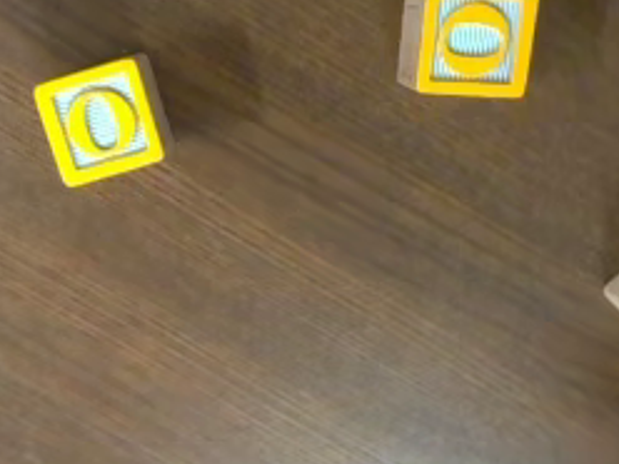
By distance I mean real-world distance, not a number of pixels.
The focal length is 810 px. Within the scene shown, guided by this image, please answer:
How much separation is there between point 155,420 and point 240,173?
94 mm

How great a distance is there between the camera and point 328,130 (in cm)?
26.2

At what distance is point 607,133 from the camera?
26.9cm

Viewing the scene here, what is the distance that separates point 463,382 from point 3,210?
0.168 meters

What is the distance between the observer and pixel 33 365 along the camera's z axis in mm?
275

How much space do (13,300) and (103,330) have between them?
32mm

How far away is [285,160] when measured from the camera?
0.864 feet

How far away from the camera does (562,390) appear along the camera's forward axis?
11.46 inches

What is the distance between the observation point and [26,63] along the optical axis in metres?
0.249

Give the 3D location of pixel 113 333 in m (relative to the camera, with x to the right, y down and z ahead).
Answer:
(-0.068, 0.035, 0.274)

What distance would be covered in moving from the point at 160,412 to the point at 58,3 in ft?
0.467

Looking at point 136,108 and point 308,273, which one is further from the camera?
point 308,273

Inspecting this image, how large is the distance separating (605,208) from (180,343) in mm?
147

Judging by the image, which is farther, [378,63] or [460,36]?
[378,63]

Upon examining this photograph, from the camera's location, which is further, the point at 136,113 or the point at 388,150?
the point at 388,150

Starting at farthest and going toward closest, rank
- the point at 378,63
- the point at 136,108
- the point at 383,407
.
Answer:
1. the point at 383,407
2. the point at 378,63
3. the point at 136,108

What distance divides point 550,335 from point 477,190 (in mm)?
58

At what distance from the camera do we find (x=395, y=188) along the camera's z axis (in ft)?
0.880

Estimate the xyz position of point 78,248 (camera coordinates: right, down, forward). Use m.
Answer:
(-0.078, 0.005, 0.266)

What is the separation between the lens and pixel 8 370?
0.275 meters

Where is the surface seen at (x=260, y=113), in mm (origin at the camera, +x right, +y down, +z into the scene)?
(-16, -38, 259)

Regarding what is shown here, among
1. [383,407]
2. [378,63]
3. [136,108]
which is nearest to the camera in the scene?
[136,108]

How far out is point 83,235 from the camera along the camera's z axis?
26.5 centimetres
